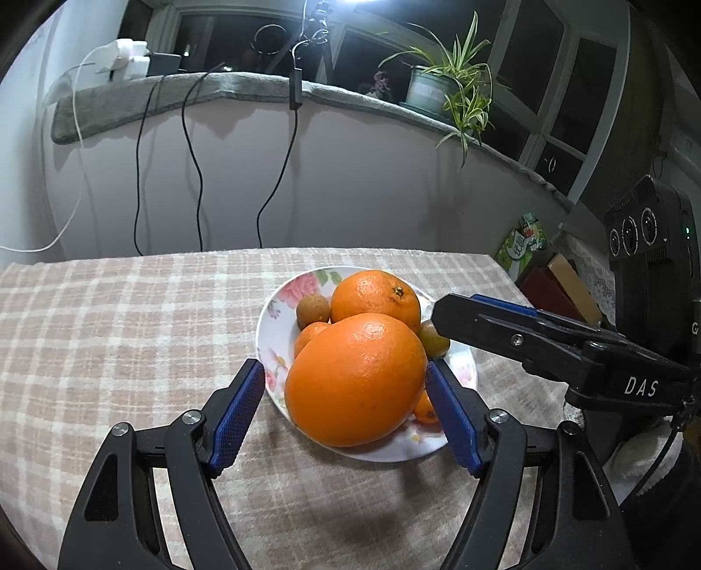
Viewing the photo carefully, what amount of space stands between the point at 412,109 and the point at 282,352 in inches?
21.27

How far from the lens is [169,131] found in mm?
284

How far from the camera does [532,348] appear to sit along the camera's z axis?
78mm

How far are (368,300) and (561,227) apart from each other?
1079mm

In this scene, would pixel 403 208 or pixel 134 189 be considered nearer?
pixel 134 189

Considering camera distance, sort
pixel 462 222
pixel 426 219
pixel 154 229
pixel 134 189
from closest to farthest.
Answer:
pixel 134 189, pixel 154 229, pixel 426 219, pixel 462 222

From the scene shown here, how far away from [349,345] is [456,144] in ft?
1.774

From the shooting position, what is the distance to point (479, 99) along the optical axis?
0.326 m

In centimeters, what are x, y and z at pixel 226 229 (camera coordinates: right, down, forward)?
(-21.3, -11.2, 44.3)

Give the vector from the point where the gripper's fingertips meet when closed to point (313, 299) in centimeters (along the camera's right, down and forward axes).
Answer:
(-2.3, -2.9, 7.0)

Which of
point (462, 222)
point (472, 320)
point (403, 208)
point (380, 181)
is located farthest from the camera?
point (462, 222)

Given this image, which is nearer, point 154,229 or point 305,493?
point 305,493

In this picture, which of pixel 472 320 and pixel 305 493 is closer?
pixel 472 320

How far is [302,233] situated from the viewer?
1.675ft

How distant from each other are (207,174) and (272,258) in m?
0.217

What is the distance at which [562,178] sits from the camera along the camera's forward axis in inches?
59.60

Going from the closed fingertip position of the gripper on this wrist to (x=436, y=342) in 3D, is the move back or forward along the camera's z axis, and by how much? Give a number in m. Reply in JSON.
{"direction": "forward", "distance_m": 0.076}

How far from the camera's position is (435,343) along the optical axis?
0.206 m

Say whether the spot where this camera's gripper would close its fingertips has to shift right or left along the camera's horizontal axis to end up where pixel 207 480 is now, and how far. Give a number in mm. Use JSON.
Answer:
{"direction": "left", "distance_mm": 35}

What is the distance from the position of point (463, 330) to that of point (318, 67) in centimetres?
121.3

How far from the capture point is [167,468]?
0.048 metres

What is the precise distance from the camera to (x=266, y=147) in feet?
1.210

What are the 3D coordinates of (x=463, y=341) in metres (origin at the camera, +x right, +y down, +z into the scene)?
(0.049, 0.021, 0.103)

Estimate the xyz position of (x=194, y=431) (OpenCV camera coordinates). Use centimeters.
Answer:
(-4.6, 4.3, 6.5)

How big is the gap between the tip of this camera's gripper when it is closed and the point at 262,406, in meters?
0.082

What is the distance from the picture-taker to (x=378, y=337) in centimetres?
11.9

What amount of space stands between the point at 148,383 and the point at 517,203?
0.906 metres
